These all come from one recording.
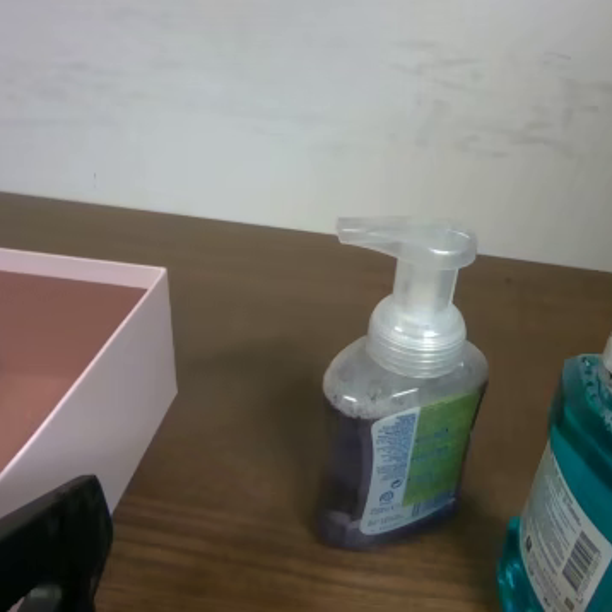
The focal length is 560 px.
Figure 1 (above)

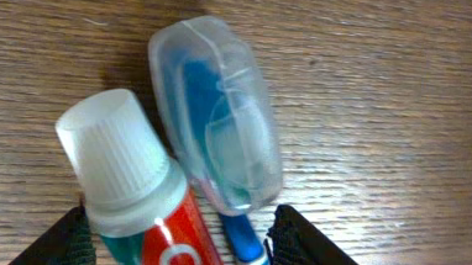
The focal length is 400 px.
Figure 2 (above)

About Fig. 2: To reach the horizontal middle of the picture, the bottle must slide right.
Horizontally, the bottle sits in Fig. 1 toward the right.
